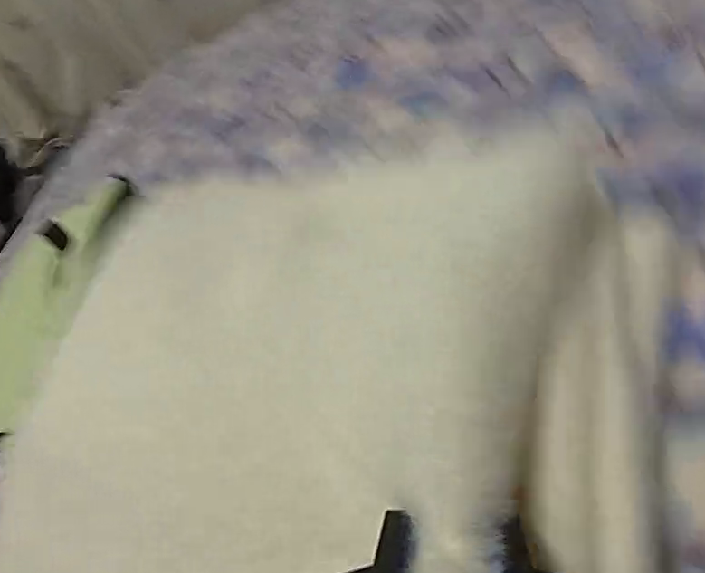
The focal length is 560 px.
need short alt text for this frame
Blurry cream fabric on a multicolored patterned surface
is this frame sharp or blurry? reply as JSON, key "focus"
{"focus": "blurry"}
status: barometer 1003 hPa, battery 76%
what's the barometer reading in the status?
The barometer reads 1003 hPa.
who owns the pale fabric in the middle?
Can't tell from the photo.
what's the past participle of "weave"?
Woven
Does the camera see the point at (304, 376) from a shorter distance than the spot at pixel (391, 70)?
Yes.
